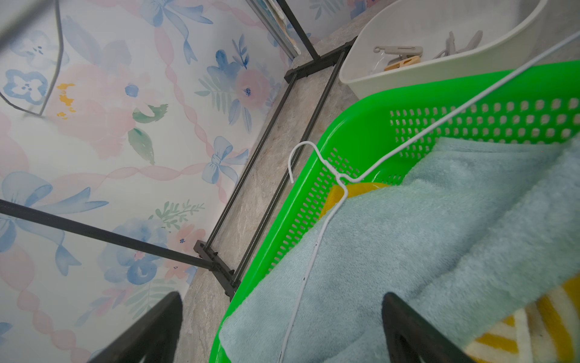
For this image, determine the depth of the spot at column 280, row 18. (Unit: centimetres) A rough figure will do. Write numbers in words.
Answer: Forty-two centimetres
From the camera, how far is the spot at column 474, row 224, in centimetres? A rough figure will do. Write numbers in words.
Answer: Fourteen centimetres
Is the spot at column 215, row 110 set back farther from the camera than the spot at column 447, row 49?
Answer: Yes
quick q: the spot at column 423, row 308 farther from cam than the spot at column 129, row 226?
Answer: No
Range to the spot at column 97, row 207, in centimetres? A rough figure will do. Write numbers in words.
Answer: Forty-six centimetres
